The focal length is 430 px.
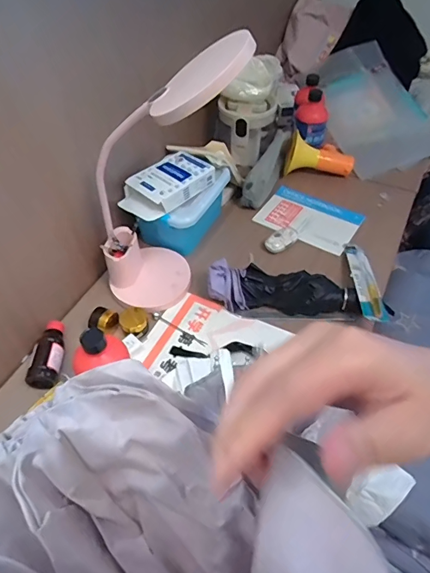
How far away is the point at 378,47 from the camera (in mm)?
1139

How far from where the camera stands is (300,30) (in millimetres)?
1234

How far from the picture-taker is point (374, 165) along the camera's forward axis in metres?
1.22

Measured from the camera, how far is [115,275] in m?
0.76

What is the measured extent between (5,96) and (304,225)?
0.58 meters

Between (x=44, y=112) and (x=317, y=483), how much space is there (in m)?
0.57

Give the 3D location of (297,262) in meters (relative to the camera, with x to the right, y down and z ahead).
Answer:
(0.163, -0.048, 0.839)

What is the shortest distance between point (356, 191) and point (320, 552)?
2.919 ft

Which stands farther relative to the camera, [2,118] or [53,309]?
[53,309]

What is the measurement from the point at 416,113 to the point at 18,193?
0.95 meters

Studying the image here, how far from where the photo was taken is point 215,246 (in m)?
0.84

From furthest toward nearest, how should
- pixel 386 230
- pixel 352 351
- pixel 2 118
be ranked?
pixel 386 230, pixel 2 118, pixel 352 351

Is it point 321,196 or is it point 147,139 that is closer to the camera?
point 147,139

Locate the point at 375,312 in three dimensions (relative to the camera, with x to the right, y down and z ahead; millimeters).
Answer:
(251, 41, 666)

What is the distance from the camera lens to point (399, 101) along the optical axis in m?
1.08

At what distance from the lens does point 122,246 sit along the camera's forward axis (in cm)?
70.8

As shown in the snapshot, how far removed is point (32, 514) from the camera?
18.8cm

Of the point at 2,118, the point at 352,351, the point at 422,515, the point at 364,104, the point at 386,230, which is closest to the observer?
the point at 352,351

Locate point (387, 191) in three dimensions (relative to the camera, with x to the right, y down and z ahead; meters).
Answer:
(0.382, -0.211, 0.946)

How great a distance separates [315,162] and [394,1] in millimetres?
637

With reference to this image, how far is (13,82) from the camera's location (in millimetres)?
514

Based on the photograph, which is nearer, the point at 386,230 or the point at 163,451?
the point at 163,451

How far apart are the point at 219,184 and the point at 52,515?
715mm
